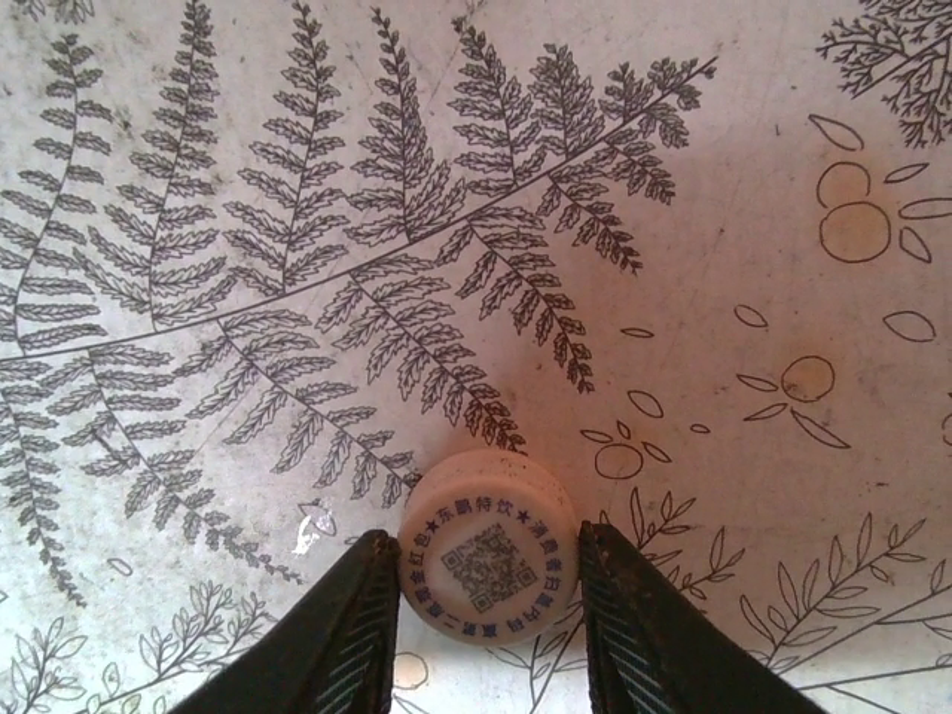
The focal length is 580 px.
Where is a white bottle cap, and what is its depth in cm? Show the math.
Position in the image: (487, 536)
Opposite edges: (488, 449), (488, 644)
Size in pixels = 644 - 449 = 195 px
True size ≈ 3.1 cm
Depth = focal length · true size / size in pixels = 580 · 3.1 / 195 = 9.2 cm
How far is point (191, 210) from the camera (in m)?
0.096
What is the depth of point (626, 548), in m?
0.081
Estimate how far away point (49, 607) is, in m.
0.109
